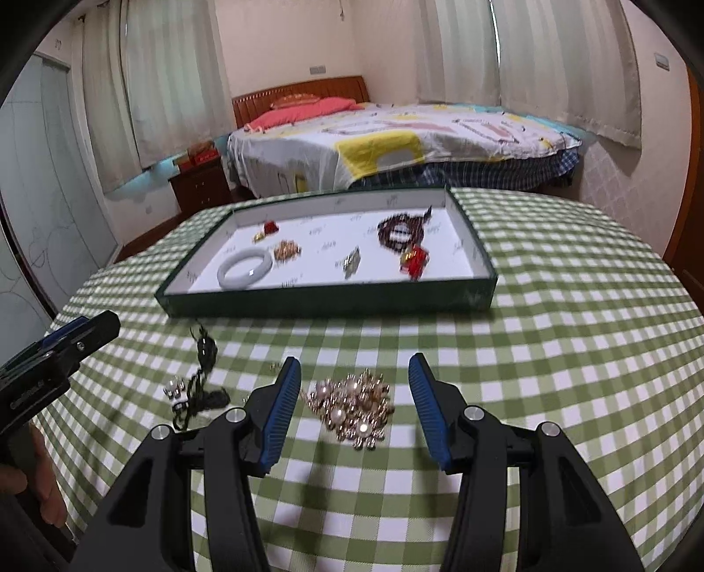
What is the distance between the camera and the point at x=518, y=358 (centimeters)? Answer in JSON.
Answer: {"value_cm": 16.8}
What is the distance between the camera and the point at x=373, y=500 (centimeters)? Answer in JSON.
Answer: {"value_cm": 11.5}
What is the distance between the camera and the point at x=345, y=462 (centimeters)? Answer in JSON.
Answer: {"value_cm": 13.5}
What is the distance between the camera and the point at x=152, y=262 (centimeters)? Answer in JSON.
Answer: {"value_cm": 38.8}
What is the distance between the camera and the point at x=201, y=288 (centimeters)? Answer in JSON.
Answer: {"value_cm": 29.0}
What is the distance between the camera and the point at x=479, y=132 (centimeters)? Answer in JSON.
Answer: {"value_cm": 73.7}
